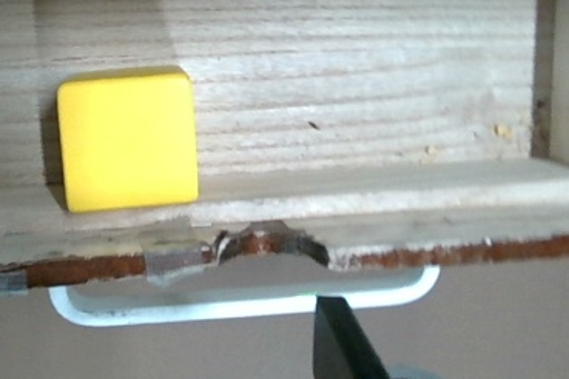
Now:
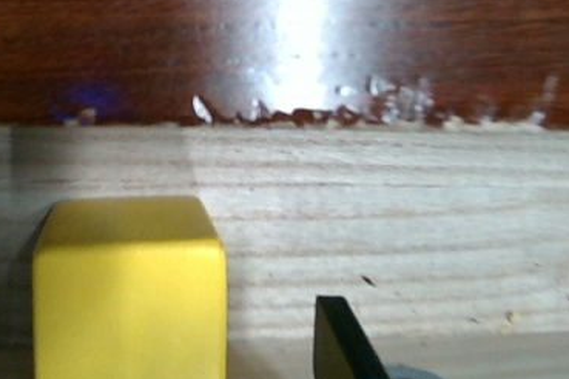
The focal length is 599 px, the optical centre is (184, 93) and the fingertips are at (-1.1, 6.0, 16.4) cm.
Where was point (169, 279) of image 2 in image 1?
[152, 99]
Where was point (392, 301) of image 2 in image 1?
[333, 141]
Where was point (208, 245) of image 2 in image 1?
[179, 77]
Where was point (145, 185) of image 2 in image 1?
[138, 59]
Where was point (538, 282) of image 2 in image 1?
[449, 122]
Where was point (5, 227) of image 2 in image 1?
[36, 95]
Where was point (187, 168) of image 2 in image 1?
[168, 44]
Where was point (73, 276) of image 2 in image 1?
[85, 101]
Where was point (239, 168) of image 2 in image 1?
[208, 42]
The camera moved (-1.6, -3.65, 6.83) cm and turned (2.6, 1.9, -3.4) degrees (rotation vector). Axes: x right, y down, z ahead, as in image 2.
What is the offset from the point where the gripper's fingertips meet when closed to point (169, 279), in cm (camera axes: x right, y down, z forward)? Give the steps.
Same point in image 1: (152, 99)
Lens distortion: small
With the camera's turn undone = (152, 99) rotated by (-2.6, -1.9, 3.4) degrees = (131, 124)
Parallax in y = 124 − 279 = -155 px
Pixels from centre = 124 − 93 = 31 px
Depth = (focal length × move down − pixels from centre × move ahead) / parallax = (599 × (-3.65) − 31 × 6.83) / (-155) = (-2186.35 − 211.73) / (-155) = -2398.08 / (-155) = 15.5 cm
Right of the camera = (x − centre x) × depth / focal length = (169 − 184) × 15.5 / 599 = -0.4 cm
Down from the camera = (y − centre y) × depth / focal length = (279 − 93) × 15.5 / 599 = 4.8 cm
Offset = (right, down, depth) − fingertips = (-0.4, 4.8, 15.5) − (-1.1, 6.0, 16.4) = (0.7, -1.2, -0.9) cm
Would closing now pinch that exact spot? maybe
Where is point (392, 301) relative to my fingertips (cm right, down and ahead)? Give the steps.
Same point in image 1: (333, 141)
Lens distortion: small
With the camera's turn undone = (333, 141) rotated by (-2.6, -1.9, 3.4) degrees = (309, 176)
Parallax in y = 176 − 301 = -125 px
Pixels from centre = 176 − 93 = 83 px
Depth = (focal length × move down − pixels from centre × move ahead) / parallax = (599 × (-3.65) − 83 × 6.83) / (-125) = (-2186.35 − 566.89) / (-125) = -2753.24 / (-125) = 22.0 cm
Right of the camera = (x − centre x) × depth / focal length = (392 − 184) × 22.0 / 599 = 7.6 cm
Down from the camera = (y − centre y) × depth / focal length = (301 − 93) × 22.0 / 599 = 7.6 cm
Offset = (right, down, depth) − fingertips = (7.6, 7.6, 22.0) − (-1.1, 6.0, 16.4) = (8.7, 1.6, 5.6) cm
Would closing now pinch that exact spot? no
